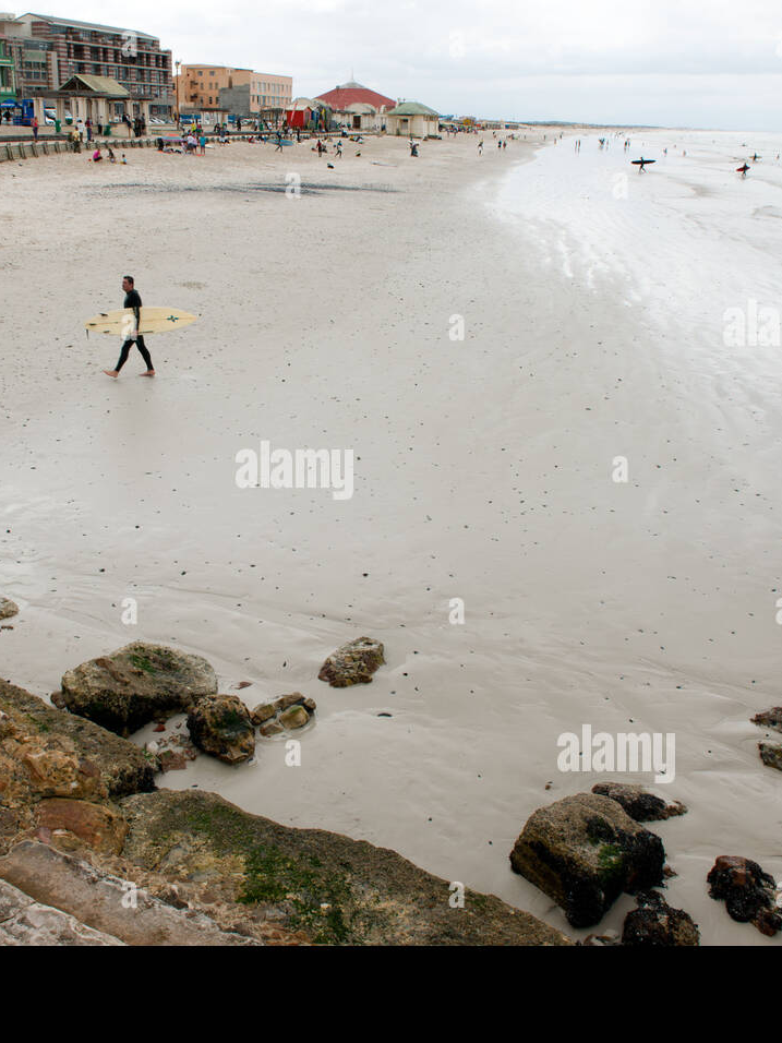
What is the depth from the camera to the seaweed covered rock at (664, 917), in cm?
413.7
